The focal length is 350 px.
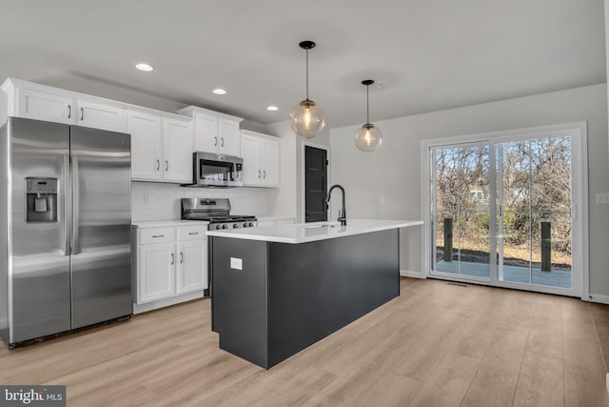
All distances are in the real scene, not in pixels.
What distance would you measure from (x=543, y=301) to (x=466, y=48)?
9.69 feet

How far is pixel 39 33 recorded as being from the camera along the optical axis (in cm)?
267

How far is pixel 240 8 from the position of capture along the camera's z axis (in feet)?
7.75

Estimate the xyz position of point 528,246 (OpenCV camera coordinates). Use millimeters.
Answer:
(2836, 542, 4430)

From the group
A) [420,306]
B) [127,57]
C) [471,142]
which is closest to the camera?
[127,57]

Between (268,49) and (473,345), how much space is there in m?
2.93

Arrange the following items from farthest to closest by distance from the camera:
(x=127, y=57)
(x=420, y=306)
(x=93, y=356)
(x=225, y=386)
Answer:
(x=420, y=306)
(x=127, y=57)
(x=93, y=356)
(x=225, y=386)

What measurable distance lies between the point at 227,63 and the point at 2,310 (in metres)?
2.82

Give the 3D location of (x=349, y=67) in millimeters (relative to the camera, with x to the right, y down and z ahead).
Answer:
(435, -1308, 3365)

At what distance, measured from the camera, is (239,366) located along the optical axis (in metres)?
2.40

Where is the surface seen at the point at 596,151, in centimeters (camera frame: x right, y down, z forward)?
(328, -59, 394)

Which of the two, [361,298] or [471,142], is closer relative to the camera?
[361,298]

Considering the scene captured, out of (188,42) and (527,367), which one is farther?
(188,42)

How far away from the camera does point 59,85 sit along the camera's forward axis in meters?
3.53

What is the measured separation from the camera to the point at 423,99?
4430 millimetres

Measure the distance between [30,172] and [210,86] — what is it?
6.23ft

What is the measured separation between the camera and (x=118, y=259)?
329cm

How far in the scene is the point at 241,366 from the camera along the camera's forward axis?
7.89 feet

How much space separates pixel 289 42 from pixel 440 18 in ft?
3.75

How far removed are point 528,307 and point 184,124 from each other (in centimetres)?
442

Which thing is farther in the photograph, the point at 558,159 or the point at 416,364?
the point at 558,159

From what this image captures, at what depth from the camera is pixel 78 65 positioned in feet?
10.7

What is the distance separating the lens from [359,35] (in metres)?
2.74
